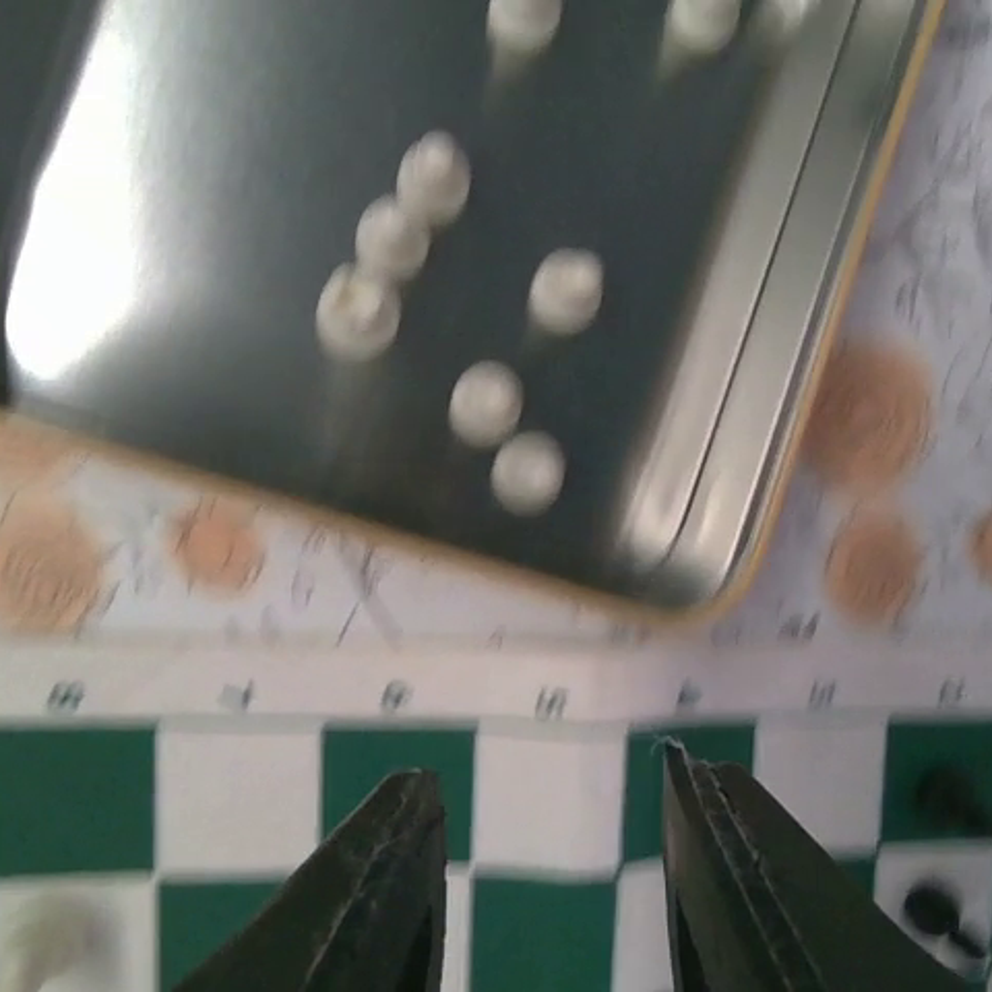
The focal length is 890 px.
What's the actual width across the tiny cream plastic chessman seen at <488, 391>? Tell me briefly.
Around 1.6 centimetres across.
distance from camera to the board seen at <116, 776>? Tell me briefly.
Its depth is about 20.3 centimetres.
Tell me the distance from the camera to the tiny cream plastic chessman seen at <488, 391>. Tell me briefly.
20.5 centimetres, roughly.
